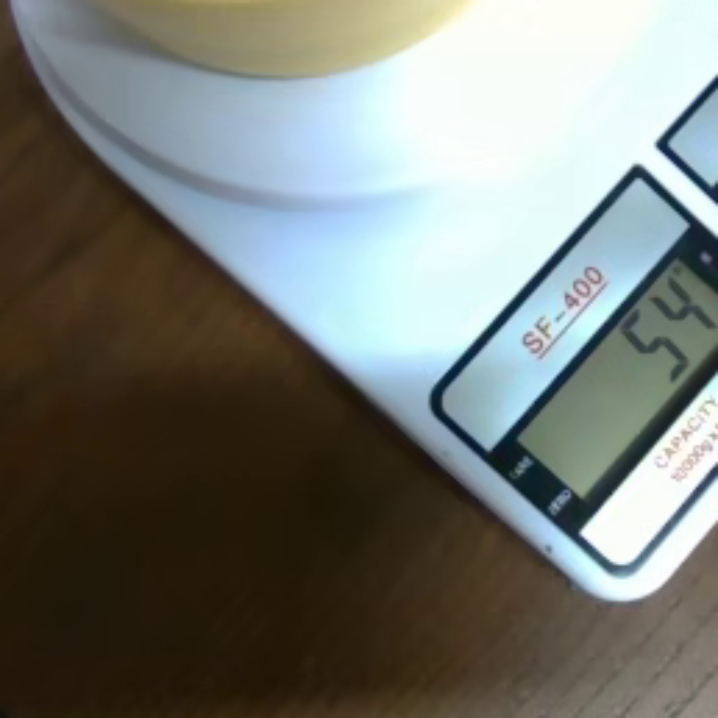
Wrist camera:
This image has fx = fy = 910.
Which edge of the photo, left or right, is the scale at (588, 221) farther from? Format: JSON -> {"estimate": "left"}
Sharing only one half of the picture, left or right, which half would mostly show the scale at (588, 221)? Format: JSON -> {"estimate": "right"}
Is a rightward sweep from the image centre the one that risks meeting the display? Format: JSON -> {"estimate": "yes"}
If someone looks at this photo as it is, which side, left or right, should they search for the display? Format: JSON -> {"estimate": "right"}
